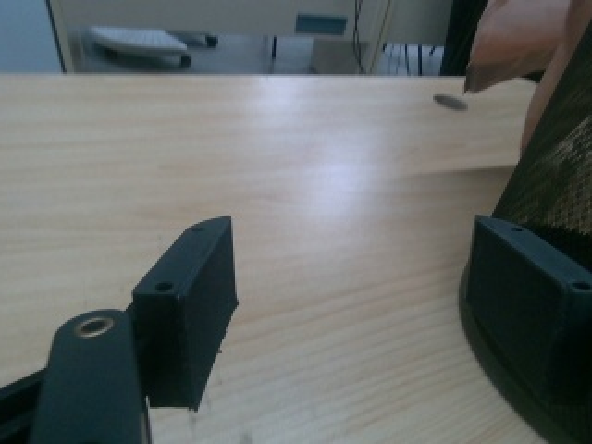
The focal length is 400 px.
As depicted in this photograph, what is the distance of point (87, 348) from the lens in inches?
2.43

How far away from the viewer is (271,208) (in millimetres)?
305

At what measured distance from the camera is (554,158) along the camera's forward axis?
7.98 inches

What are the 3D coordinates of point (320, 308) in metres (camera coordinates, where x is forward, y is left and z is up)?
(0.243, -0.015, -0.052)

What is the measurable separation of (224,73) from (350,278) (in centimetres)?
184.4

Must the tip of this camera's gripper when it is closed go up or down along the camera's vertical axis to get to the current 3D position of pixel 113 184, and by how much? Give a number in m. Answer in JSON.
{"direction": "up", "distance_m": 0.035}

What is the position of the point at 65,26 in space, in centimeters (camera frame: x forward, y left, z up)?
(126.7, 71.4, 60.6)

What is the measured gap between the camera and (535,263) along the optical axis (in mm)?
74

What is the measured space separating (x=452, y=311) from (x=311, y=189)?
143 millimetres

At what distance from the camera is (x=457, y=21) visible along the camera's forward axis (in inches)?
56.87

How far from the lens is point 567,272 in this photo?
7.0cm

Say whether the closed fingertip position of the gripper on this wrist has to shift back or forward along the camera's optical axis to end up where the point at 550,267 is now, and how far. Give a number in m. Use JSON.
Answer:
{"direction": "back", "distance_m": 0.041}

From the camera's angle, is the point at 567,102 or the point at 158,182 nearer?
the point at 567,102

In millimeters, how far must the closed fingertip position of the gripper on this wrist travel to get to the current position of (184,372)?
57

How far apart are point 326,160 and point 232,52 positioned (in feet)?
6.433

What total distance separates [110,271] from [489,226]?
8.45 inches

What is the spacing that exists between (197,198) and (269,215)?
55mm

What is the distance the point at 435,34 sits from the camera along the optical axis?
169.0cm

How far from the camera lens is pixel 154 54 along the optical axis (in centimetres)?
181.6

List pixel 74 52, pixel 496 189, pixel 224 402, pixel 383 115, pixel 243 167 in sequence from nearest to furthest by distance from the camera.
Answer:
pixel 224 402 < pixel 243 167 < pixel 496 189 < pixel 383 115 < pixel 74 52

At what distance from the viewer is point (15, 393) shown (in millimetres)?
61

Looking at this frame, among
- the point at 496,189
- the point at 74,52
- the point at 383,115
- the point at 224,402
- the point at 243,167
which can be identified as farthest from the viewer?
the point at 74,52

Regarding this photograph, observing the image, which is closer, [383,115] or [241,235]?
[241,235]

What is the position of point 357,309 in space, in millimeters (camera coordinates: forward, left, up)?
(246, -38, -54)

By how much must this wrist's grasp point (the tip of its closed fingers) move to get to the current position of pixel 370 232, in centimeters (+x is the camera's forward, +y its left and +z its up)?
(19.0, -4.3, 0.0)

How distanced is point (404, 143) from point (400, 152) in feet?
0.071

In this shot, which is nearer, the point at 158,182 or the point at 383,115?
the point at 158,182
